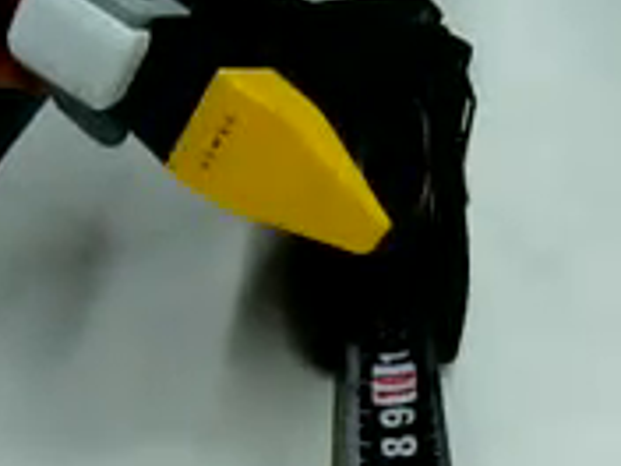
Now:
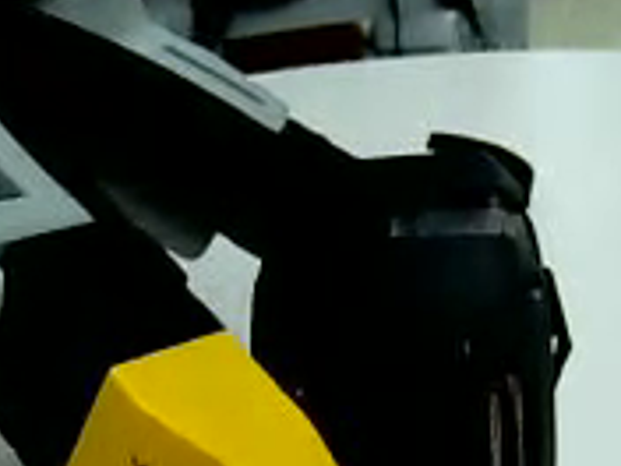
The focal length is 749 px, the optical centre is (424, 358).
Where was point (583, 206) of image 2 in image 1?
[514, 73]
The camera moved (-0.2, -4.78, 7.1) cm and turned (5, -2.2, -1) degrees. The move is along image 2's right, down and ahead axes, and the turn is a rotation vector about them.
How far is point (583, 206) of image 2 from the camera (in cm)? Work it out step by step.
Match in image 1: (514, 73)
Lens distortion: too large to triangulate
Depth by eye ≈ 27.2 cm
